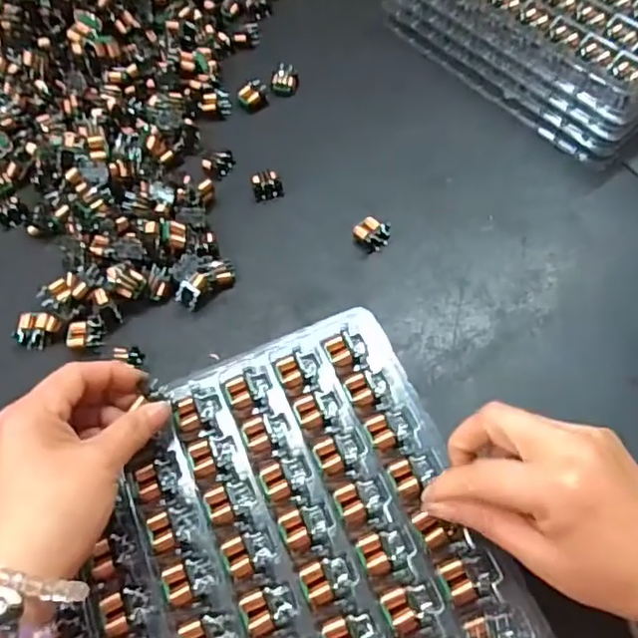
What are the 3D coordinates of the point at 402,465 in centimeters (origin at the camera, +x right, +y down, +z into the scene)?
(4.5, 8.0, 32.1)

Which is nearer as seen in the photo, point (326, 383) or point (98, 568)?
point (98, 568)

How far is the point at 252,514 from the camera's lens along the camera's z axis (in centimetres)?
31.2

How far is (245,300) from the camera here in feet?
1.340

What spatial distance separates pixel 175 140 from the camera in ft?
1.514

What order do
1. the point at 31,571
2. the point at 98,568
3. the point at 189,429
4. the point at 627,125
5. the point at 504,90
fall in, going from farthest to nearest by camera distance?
1. the point at 504,90
2. the point at 627,125
3. the point at 189,429
4. the point at 98,568
5. the point at 31,571

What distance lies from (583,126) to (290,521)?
1.177 ft

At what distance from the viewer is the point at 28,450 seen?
263mm

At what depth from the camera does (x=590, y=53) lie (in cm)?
43.3

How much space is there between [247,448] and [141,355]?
106mm

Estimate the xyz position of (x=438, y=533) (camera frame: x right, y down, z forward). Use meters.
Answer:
(0.061, 0.110, 0.302)

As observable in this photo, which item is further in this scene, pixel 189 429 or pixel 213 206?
pixel 213 206

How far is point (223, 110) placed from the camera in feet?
1.591

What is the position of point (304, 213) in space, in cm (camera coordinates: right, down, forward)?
(-1.1, -7.9, 44.3)

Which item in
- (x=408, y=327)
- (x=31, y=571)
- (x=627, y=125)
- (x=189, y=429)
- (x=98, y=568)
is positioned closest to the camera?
(x=31, y=571)

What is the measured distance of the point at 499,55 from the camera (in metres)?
0.475

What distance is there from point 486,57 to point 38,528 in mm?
460

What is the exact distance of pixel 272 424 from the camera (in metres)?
0.335

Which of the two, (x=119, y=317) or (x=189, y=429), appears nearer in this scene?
(x=189, y=429)

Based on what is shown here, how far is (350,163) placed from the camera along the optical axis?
0.462 m

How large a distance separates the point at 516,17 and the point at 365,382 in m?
0.318

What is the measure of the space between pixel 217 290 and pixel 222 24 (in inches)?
11.05

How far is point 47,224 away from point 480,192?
12.65 inches
